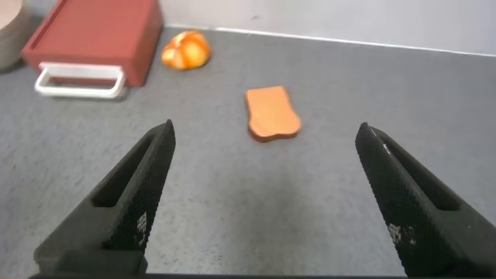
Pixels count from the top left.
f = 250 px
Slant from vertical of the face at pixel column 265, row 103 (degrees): 90
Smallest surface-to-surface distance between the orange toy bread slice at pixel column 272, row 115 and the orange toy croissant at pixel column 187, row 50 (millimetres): 121
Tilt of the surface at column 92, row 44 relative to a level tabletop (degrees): 1
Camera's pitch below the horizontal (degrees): 59
